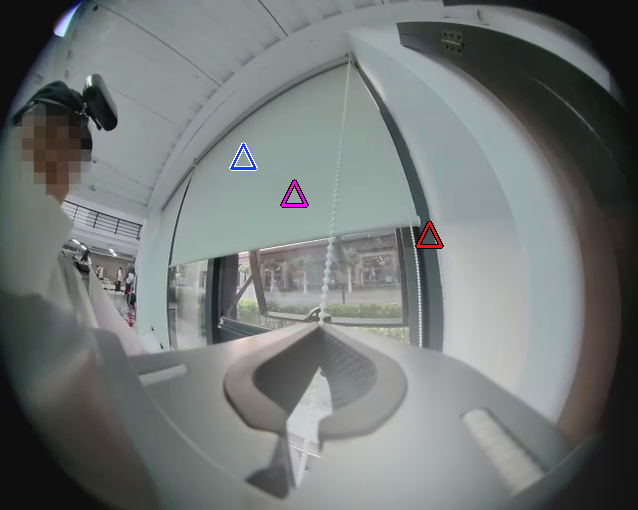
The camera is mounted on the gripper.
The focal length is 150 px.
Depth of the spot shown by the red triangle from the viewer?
306 mm
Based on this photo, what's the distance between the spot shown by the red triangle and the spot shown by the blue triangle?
962 mm
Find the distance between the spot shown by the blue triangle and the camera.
721 mm
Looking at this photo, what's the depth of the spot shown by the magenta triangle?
501 mm
